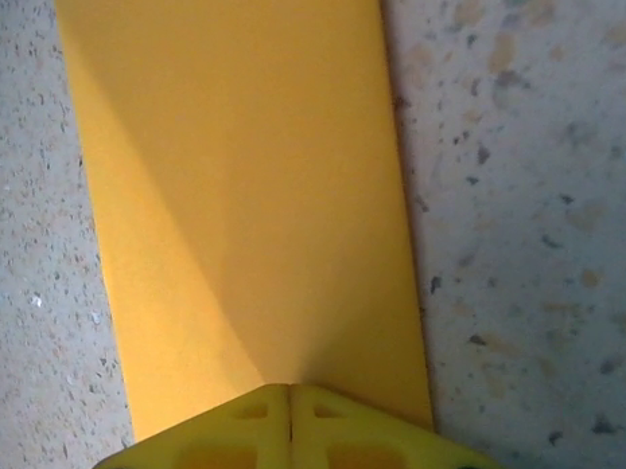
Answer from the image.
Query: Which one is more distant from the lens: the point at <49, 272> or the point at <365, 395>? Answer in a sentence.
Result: Between the point at <49, 272> and the point at <365, 395>, the more distant from the lens is the point at <49, 272>.
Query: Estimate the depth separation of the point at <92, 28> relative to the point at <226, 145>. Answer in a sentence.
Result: The front-to-back separation from the point at <226, 145> back to the point at <92, 28> is 3.1 cm.
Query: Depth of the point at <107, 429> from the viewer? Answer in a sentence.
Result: The camera sees the point at <107, 429> at a depth of 16.6 cm.
